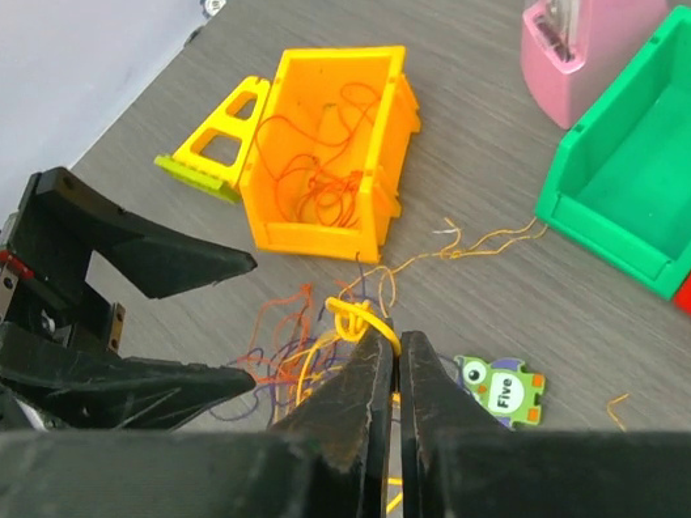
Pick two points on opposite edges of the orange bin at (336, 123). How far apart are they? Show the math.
Real size ≈ 18.3 cm
Edges: (315, 253), (338, 48)
Size in the image = sqrt((338 - 315)^2 + (253 - 48)^2) = 206 px
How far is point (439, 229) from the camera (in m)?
0.50
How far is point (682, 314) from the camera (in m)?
0.42
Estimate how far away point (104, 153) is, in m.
0.66
